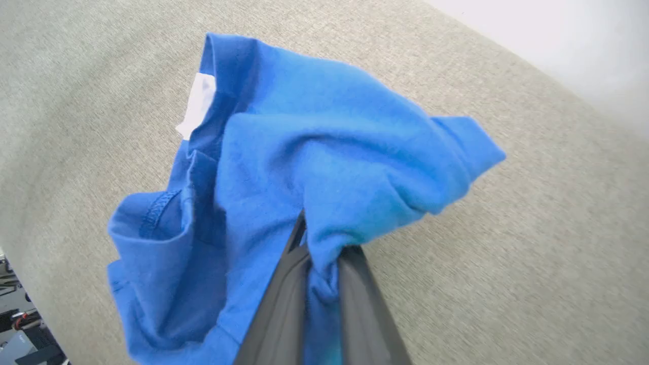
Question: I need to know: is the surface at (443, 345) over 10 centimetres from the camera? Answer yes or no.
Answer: Yes.

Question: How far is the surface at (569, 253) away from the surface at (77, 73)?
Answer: 46.8 centimetres.

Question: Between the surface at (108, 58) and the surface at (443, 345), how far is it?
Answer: 38.7 centimetres.

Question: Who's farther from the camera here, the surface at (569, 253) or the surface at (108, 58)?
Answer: The surface at (108, 58).

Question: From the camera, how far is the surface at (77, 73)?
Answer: 24.0 centimetres.

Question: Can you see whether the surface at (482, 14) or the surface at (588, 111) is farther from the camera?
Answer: The surface at (482, 14).

